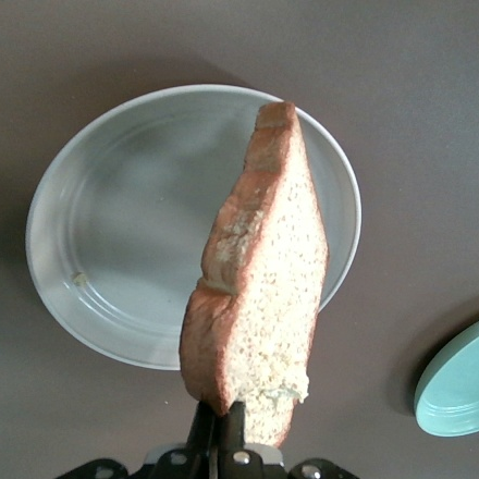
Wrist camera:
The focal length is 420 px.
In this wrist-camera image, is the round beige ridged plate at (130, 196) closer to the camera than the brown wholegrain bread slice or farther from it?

farther

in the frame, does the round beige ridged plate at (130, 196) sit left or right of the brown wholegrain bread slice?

left

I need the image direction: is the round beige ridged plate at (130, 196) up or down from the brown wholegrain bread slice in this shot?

up

